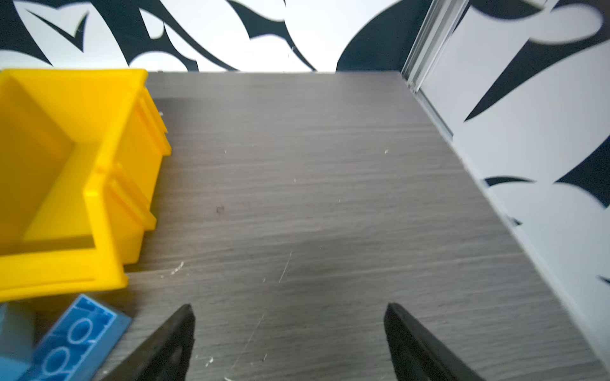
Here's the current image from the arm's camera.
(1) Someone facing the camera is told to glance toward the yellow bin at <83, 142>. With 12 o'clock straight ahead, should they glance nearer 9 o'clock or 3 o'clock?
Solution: 3 o'clock
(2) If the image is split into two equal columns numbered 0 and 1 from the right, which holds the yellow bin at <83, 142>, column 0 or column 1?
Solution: column 1
